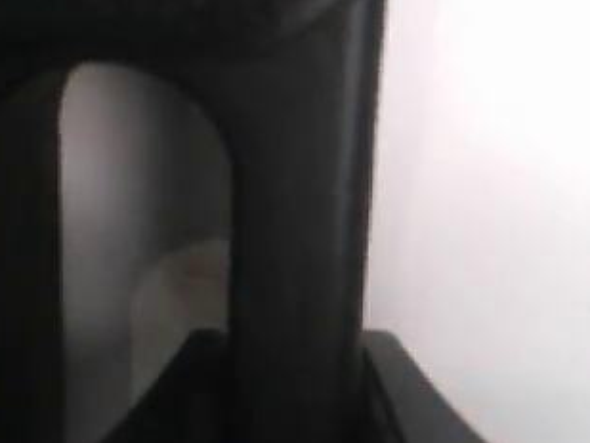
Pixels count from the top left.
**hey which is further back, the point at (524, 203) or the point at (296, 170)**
point at (524, 203)

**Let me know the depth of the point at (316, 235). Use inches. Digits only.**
3.2

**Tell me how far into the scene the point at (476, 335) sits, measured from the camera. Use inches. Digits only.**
5.3

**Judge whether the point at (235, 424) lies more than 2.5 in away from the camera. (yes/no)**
yes

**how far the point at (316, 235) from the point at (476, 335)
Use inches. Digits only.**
2.4

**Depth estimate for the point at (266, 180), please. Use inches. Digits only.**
3.1

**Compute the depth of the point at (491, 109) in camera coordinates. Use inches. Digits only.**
4.9

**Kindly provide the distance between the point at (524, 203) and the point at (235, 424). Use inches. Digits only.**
2.3

